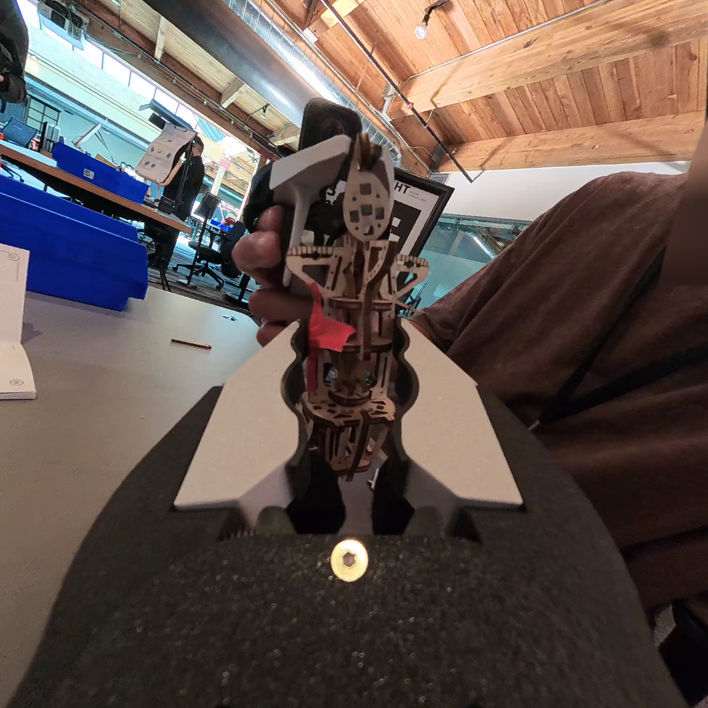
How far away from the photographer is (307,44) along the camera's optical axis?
296.7 cm

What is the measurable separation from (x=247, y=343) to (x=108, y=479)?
0.372 m

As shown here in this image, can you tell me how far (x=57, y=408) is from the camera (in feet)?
0.707

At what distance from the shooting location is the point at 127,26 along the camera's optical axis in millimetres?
4768

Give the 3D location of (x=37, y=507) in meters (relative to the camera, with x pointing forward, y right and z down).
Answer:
(0.152, -0.161, 0.078)

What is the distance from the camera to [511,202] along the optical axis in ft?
12.125

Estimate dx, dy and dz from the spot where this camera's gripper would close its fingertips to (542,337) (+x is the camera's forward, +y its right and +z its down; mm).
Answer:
(180, 211, -4)

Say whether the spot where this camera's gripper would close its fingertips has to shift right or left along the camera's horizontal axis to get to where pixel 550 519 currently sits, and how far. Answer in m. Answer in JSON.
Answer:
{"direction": "right", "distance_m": 0.039}

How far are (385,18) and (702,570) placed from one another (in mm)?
4603

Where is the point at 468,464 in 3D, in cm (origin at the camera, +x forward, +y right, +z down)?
(7.0, 2.7, 2.6)

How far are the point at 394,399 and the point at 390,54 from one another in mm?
4717

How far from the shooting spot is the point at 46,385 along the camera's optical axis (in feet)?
0.763

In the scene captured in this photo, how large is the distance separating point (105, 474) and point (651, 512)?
40.5cm

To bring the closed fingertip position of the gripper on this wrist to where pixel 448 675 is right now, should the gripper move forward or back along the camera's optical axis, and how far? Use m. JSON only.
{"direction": "back", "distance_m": 0.114}

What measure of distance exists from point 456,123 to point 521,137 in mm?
875

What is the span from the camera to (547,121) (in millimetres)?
3412

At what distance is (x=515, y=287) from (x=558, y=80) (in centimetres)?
400.3

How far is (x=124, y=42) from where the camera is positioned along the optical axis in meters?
4.910

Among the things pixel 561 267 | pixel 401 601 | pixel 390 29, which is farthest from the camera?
pixel 390 29

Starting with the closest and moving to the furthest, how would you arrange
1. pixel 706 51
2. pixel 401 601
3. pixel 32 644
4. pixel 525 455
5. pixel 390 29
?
pixel 401 601 → pixel 525 455 → pixel 32 644 → pixel 706 51 → pixel 390 29

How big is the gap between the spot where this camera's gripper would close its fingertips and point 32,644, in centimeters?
17.5

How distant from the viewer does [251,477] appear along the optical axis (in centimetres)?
6.7

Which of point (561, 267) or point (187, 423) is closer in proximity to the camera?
point (187, 423)

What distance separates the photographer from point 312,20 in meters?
3.052

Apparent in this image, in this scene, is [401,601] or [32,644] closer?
[401,601]

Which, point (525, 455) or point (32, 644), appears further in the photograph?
point (32, 644)

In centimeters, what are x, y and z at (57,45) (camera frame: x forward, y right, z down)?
(459.7, -458.6, -477.4)
